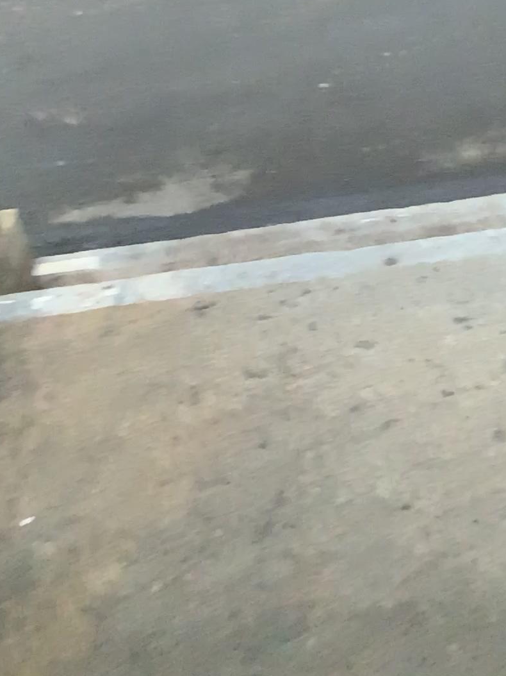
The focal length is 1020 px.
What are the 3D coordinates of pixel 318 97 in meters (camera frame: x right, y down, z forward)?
(0.19, -0.70, 2.94)

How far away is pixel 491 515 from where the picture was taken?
1.52m

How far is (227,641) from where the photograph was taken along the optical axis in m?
1.44

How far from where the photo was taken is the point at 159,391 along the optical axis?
184 centimetres

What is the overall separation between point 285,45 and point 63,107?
74cm

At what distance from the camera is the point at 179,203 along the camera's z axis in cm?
259

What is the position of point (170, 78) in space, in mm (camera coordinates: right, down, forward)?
(-266, -827, 3185)

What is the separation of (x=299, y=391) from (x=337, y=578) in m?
0.39

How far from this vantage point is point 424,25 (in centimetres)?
318

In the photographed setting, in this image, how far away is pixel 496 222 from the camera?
84.1 inches

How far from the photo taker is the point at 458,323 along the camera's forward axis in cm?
183

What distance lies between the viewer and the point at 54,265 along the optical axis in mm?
2450

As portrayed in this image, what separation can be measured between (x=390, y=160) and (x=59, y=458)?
128 cm

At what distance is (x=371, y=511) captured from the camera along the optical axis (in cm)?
156

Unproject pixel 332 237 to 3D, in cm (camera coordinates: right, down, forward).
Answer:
(18, -22, 226)
